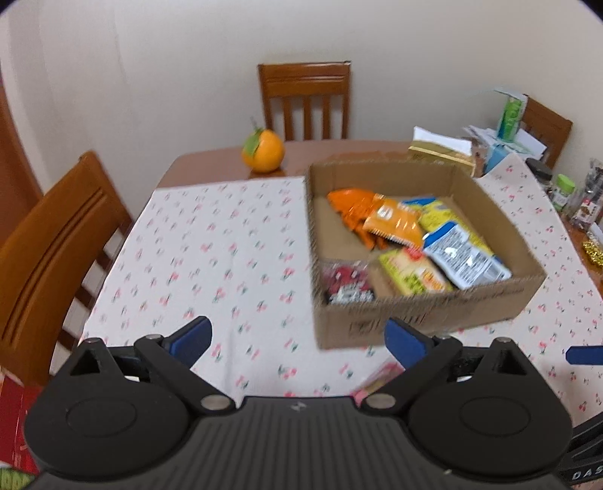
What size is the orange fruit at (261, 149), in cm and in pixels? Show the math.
True size ~ 7.9 cm
Endpoints: (247, 137), (280, 165)
Size in pixels = sqrt((280 - 247)**2 + (165 - 137)**2) = 43 px
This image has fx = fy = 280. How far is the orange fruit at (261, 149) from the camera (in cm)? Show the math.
Depth = focal length * true size / size in pixels = 280 * 7.9 / 43 = 51.4 cm
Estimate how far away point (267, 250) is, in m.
0.37
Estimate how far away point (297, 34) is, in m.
0.91
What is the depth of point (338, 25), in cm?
88.0
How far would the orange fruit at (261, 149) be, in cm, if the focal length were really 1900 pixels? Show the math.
Depth = focal length * true size / size in pixels = 1900 * 7.9 / 43 = 349.1 cm
